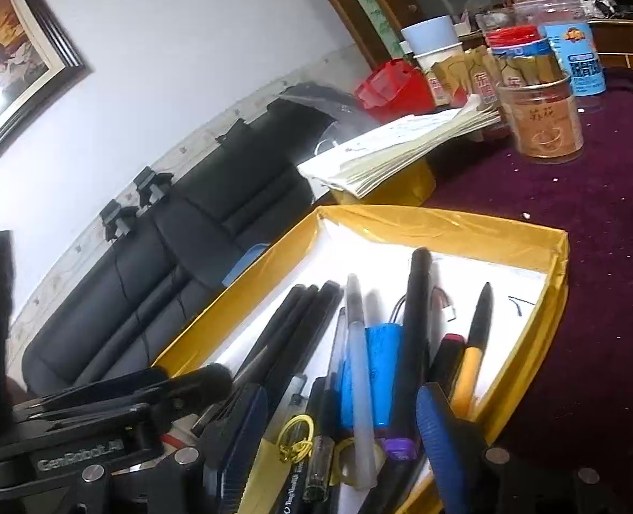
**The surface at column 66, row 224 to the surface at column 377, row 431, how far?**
about 53.1 inches

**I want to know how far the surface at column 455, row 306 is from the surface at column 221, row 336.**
about 7.6 inches

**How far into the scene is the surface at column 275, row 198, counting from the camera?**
about 47.0 inches

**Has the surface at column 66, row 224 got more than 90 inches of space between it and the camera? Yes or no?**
no

